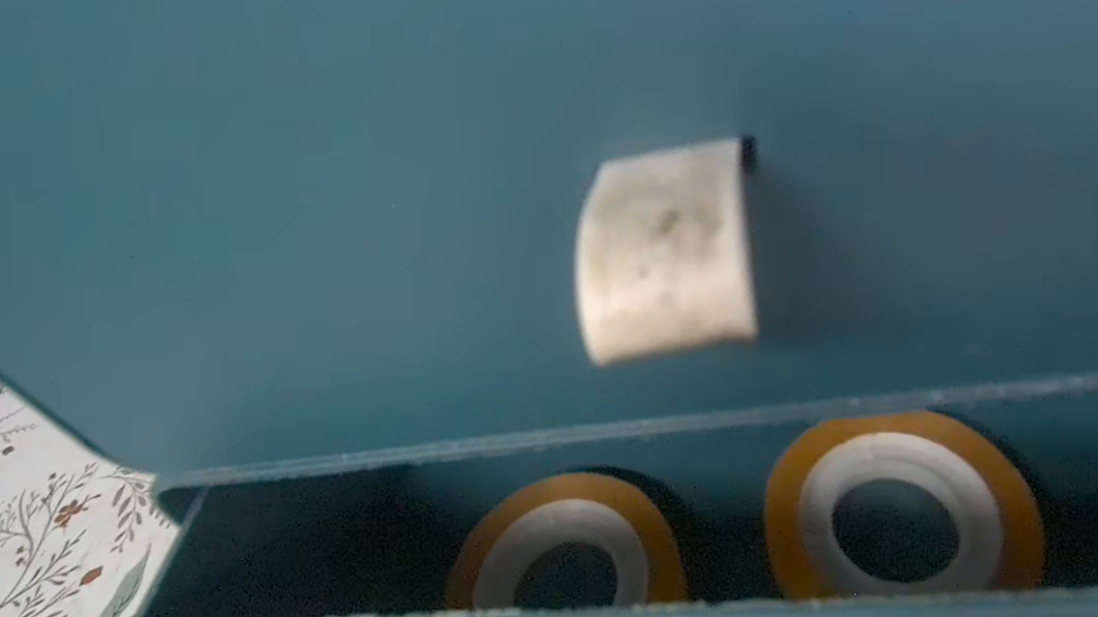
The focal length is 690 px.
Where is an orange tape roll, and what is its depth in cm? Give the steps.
Pixel: (989, 560)
Edges: (766, 510), (1033, 497)
Span in the image = sqrt((1033 - 766)**2 + (510 - 497)**2) = 267 px
Physical span ~ 5.3 cm
Depth = focal length * physical span / span in the image = 690 * 5.3 / 267 = 13.7 cm
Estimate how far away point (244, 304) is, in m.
0.08
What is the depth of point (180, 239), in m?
0.07
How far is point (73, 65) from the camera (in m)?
0.06
